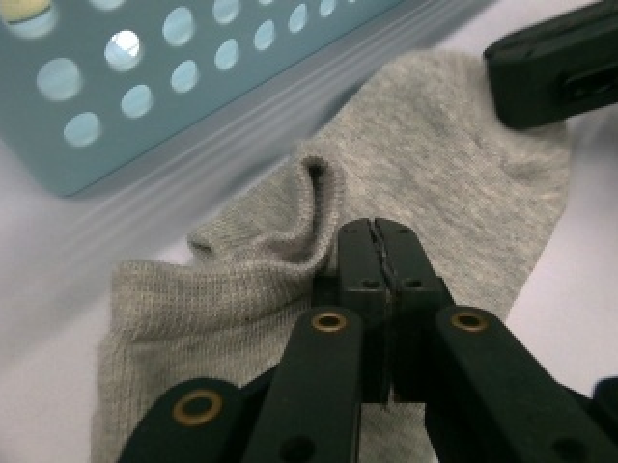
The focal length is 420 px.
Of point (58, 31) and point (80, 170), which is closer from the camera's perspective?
point (58, 31)

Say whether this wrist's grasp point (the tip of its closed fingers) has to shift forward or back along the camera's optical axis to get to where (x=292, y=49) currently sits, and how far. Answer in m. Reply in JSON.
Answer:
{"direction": "forward", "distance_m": 0.032}

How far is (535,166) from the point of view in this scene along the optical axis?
0.443 ft

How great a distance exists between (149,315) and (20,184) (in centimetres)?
6.3

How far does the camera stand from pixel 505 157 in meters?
0.13

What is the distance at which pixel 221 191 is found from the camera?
0.410 feet

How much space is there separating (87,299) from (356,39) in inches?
5.32

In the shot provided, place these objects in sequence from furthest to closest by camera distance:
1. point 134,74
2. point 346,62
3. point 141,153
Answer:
point 346,62, point 141,153, point 134,74

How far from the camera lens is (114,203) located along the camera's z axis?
11.8 centimetres

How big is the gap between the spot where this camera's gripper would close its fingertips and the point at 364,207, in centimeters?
1.5

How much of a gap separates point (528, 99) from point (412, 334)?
0.10 metres

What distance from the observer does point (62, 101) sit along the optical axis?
92 mm

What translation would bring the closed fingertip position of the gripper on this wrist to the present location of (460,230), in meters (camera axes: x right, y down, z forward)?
(0.028, -0.008, 0.005)

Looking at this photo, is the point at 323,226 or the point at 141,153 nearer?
the point at 323,226

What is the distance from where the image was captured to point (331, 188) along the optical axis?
0.11 meters

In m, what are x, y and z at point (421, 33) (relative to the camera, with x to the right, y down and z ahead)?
(0.048, -0.085, 0.177)

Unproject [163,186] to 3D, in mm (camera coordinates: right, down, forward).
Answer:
(-42, -13, 123)

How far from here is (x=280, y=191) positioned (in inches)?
4.42

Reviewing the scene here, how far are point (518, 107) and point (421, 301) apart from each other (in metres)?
0.09

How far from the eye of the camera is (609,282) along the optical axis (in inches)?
4.97

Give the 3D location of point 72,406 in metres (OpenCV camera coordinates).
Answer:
(-0.051, 0.038, 0.093)

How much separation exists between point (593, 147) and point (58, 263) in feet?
0.60

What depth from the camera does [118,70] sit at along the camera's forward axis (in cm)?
9.7

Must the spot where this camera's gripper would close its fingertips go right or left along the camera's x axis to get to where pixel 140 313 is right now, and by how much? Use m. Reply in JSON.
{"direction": "left", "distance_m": 0.049}

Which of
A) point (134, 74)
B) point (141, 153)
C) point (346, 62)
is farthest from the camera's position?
point (346, 62)

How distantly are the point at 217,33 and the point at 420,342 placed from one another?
9.4 centimetres
